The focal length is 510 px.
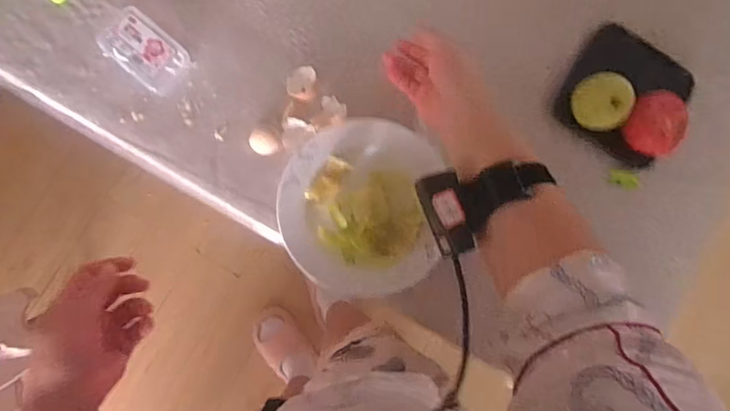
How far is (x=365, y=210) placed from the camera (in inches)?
22.46

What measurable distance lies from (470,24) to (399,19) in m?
0.094

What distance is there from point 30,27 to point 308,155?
13.65 inches

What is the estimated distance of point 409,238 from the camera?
58.1cm

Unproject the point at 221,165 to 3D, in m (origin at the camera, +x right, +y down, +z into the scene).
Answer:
(-0.165, -0.046, 0.585)

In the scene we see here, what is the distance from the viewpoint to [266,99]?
597 millimetres

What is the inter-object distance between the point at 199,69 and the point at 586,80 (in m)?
0.446

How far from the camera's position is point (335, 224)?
22.70 inches

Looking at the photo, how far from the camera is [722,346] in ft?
4.891

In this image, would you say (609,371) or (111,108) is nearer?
(609,371)

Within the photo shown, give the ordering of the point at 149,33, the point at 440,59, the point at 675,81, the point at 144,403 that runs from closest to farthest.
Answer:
1. the point at 440,59
2. the point at 149,33
3. the point at 675,81
4. the point at 144,403

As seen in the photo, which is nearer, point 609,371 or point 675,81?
point 609,371

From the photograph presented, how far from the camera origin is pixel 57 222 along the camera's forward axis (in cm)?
131.1

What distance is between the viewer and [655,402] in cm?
27.3

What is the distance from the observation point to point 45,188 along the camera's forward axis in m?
1.311

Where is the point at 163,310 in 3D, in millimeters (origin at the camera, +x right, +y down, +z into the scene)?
(-508, 264, 1278)

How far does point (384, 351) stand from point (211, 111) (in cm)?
39.5

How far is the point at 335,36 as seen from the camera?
2.034ft

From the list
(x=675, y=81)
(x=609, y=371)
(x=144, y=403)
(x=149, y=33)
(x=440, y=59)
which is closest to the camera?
(x=609, y=371)

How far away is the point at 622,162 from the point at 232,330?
101.0cm

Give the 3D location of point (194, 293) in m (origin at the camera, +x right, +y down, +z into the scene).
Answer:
(-0.437, 0.224, 1.297)

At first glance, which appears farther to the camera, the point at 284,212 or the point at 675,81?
the point at 675,81

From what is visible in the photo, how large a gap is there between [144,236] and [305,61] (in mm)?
886
